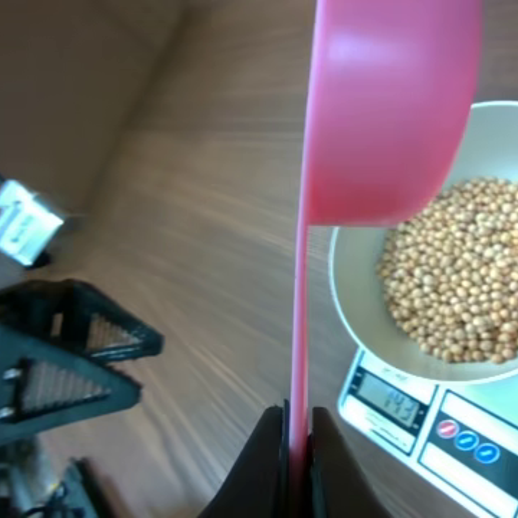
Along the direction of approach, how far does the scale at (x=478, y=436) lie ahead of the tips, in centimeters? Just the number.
15.0

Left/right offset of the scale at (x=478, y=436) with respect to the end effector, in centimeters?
11.3 right

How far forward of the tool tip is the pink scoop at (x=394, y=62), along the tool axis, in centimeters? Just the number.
2.2

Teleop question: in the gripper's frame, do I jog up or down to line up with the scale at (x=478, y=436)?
down

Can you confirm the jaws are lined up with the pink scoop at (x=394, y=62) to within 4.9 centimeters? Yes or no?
No.

